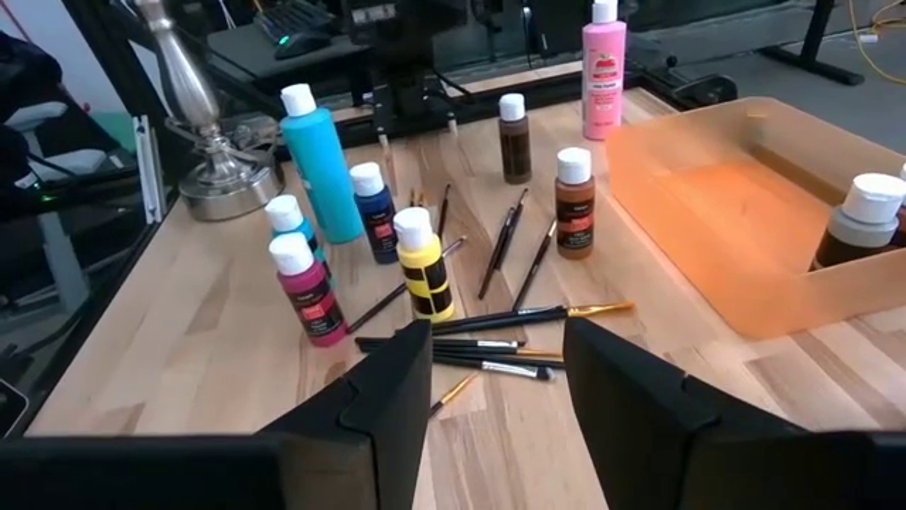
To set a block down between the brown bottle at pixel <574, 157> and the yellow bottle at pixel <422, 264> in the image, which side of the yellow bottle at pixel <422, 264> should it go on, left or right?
right
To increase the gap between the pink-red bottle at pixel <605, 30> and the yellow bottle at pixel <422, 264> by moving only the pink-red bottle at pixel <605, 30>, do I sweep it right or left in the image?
right
